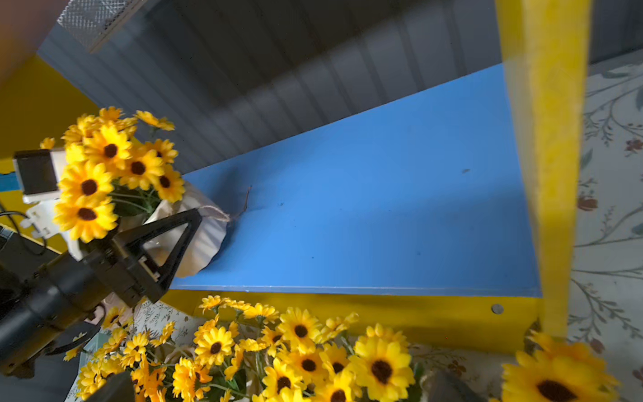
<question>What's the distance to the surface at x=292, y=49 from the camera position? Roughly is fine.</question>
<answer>50 cm</answer>
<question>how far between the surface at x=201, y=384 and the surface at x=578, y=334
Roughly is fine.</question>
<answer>34 cm</answer>
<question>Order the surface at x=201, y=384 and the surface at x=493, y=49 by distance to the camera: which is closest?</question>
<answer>The surface at x=201, y=384</answer>
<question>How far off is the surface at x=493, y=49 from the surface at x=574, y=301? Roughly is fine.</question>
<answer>32 cm</answer>
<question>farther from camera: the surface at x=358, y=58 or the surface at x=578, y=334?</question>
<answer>The surface at x=358, y=58</answer>
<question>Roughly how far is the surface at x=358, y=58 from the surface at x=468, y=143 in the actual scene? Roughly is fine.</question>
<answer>29 cm</answer>
